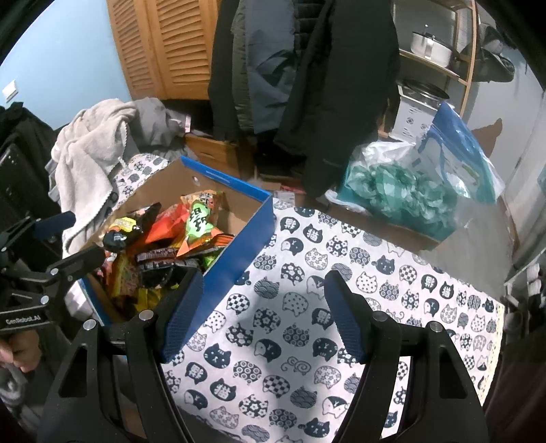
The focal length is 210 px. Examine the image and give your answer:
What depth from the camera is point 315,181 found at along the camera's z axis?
49.0 cm

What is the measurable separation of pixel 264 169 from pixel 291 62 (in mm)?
483

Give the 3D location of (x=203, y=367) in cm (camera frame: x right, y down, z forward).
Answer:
(-8.9, 21.6, 24.5)

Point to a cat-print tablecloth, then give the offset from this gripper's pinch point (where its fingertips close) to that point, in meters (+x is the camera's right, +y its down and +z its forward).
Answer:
(307, 324), offset (0.067, 0.126, 0.168)

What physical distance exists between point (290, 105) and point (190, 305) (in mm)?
582

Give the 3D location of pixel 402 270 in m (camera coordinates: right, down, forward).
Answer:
(0.258, 0.093, 0.323)

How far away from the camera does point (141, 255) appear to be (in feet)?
0.885

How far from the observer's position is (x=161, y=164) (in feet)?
1.801

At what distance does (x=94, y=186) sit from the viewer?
0.429 m

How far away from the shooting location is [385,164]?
0.433m

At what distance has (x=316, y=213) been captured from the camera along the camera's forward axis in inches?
15.82

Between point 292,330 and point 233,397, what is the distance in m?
0.140

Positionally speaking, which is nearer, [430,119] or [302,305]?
[302,305]

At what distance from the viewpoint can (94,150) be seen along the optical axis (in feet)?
1.408

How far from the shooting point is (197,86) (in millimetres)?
675

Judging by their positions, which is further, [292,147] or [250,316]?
[292,147]

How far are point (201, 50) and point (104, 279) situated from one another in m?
0.745

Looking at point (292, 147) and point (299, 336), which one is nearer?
point (299, 336)
